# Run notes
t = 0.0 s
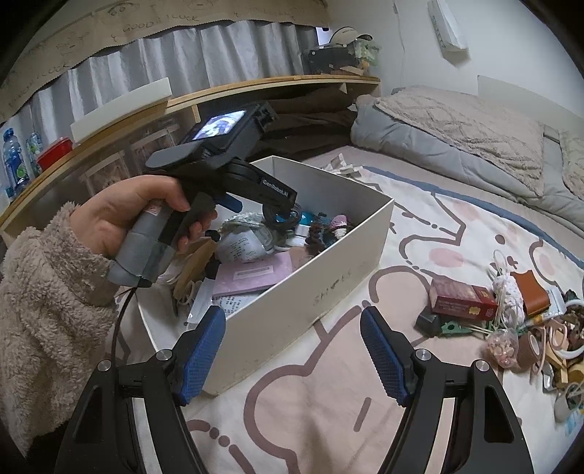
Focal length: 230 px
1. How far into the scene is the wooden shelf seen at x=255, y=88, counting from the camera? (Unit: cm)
57.3
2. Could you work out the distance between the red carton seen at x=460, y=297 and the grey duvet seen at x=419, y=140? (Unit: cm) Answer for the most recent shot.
63.9
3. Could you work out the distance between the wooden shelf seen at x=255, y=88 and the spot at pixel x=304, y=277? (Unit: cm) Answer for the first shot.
67.4
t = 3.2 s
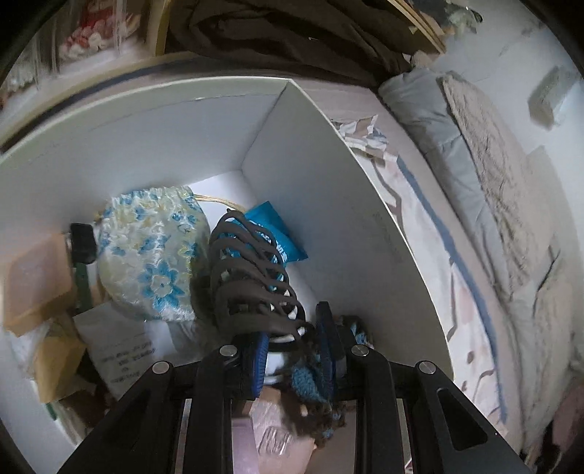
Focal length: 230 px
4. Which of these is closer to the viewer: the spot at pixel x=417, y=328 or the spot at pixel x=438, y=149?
spot at pixel x=417, y=328
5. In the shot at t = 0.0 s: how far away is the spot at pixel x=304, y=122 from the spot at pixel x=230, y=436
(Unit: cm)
76.7
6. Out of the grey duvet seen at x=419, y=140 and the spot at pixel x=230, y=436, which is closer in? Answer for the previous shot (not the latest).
spot at pixel x=230, y=436
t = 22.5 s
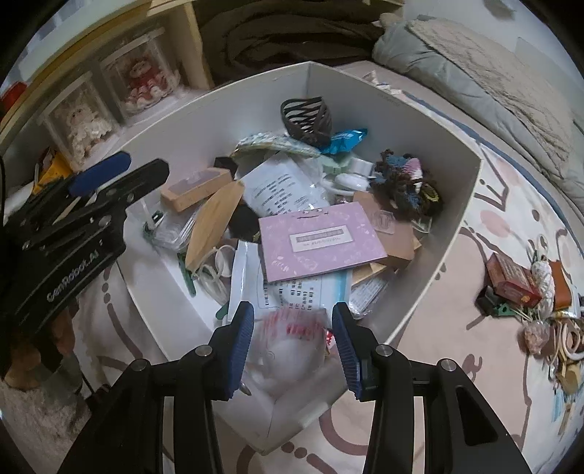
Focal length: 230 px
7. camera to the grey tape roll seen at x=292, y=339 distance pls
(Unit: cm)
16.2
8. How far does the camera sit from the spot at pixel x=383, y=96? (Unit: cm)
20.7
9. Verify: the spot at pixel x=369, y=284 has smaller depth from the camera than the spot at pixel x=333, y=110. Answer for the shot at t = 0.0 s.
Yes.
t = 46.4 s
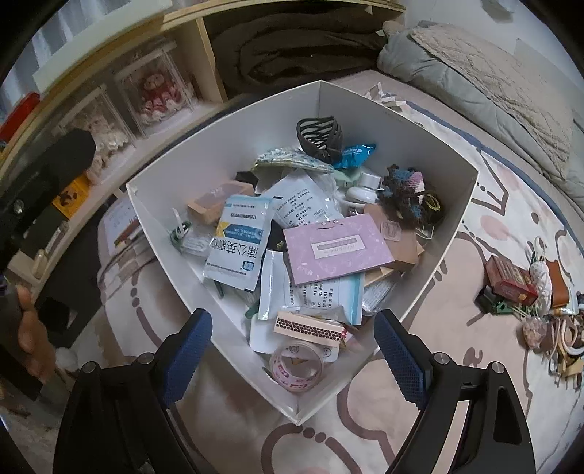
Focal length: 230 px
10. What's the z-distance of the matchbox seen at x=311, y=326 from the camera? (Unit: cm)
17.4
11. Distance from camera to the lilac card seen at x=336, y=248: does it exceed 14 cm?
Yes.
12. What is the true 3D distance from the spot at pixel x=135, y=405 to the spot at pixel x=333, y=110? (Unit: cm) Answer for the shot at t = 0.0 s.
94.6
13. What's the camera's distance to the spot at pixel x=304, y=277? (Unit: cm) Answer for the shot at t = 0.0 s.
19.3
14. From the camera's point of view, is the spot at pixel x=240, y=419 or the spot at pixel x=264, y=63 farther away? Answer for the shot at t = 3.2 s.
spot at pixel x=264, y=63
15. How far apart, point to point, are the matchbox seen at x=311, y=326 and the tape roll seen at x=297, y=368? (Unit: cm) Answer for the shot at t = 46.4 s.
5.4
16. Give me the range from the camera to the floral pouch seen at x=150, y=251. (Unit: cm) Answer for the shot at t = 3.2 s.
11.1
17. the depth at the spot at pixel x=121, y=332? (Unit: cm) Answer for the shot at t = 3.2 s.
9.5
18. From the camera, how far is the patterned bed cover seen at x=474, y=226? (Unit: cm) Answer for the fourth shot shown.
26.8
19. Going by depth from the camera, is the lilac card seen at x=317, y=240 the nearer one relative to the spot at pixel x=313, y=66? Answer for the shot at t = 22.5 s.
Yes.
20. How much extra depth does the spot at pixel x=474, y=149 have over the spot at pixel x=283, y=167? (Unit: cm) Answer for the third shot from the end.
23.7
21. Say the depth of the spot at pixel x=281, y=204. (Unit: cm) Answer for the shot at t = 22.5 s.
20.6
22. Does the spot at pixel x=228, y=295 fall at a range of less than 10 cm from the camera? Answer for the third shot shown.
No.
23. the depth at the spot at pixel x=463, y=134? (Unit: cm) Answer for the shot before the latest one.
31.3
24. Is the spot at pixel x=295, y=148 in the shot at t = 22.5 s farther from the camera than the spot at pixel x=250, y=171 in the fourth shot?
No.
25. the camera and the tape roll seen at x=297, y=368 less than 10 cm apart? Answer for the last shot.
No.
